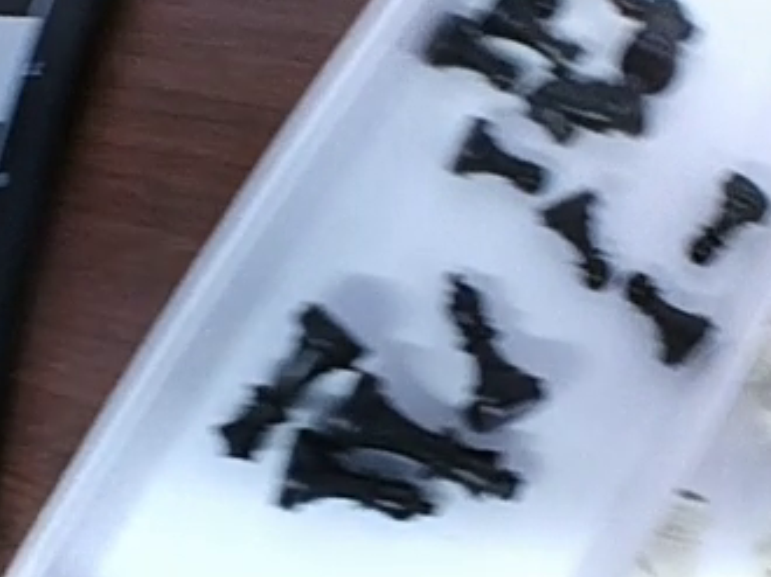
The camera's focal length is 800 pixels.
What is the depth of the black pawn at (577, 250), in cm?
19.5
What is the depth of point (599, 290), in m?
0.187
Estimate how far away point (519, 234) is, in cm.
19.0
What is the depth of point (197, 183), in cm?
20.1
